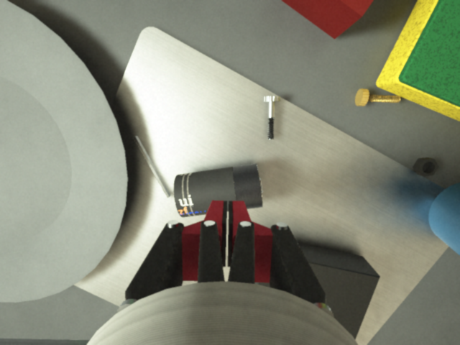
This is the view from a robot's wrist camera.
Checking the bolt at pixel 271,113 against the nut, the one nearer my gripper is the bolt.
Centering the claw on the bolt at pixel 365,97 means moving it 96 millimeters right and 70 millimeters up.
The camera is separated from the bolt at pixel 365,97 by 173 millimeters.
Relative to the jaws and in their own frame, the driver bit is 61 millimeters left, 18 millimeters up and 62 millimeters forward.
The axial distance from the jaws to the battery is 31 millimeters.
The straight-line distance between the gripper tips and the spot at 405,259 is 171 millimeters.
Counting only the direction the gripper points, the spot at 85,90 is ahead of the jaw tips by 52 millimeters.
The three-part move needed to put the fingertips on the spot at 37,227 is 166 millimeters left, 37 millimeters down and 67 millimeters forward.
